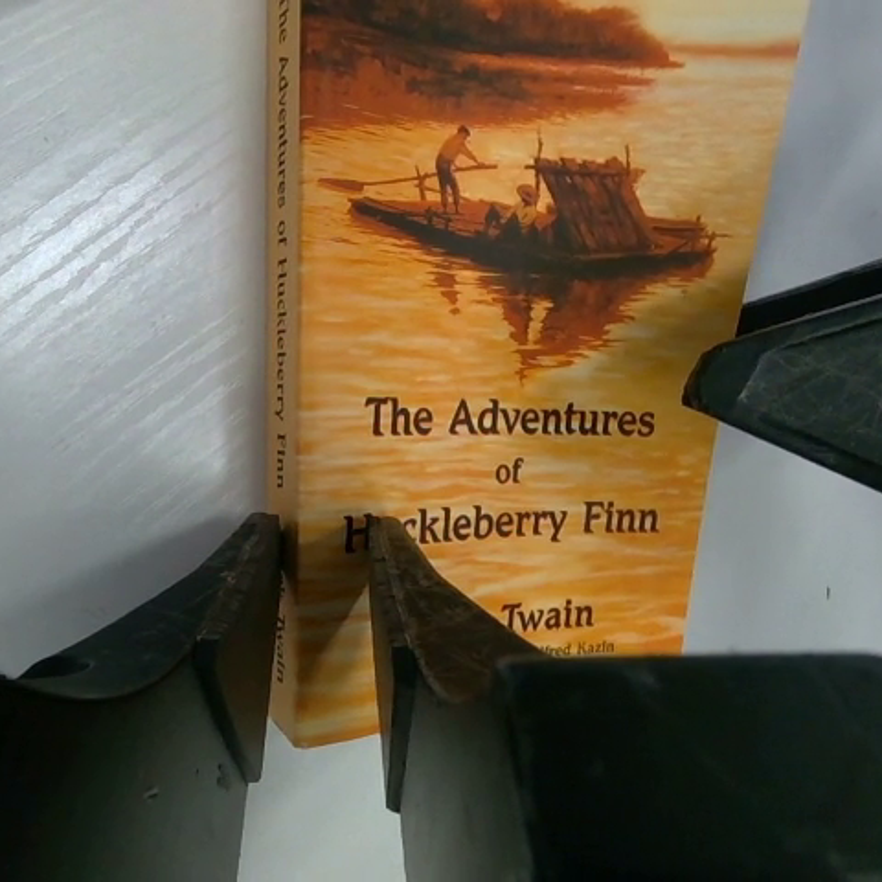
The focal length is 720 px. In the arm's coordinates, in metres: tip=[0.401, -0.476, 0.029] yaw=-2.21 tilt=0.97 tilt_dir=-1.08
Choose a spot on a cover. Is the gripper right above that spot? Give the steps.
Cover: pixel (519, 184)
Spot straight below the gripper: (322, 529)
Offset right in the image ≈ 0.034 m
Offset up in the image ≈ 0.069 m
Image right, in the arm's axes = (cos(yaw), sin(yaw)) = (cos(-2.21), sin(-2.21)) = (-0.597, -0.803)
Image up, in the arm's axes = (-sin(yaw), cos(yaw)) = (0.803, -0.597)
Move = offset right × image right + offset up × image up = 0.034 × (-0.597, -0.803) + 0.069 × (0.803, -0.597) = (0.035, -0.068) m
Goal = tip + move = (0.401, -0.476) + (0.035, -0.068) = (0.436, -0.544) m
Length of the move = √(0.035² + (-0.068)²) = 0.076 m
Lined up (within 0.02 m)? 0.076 ≥ 0.02, so no
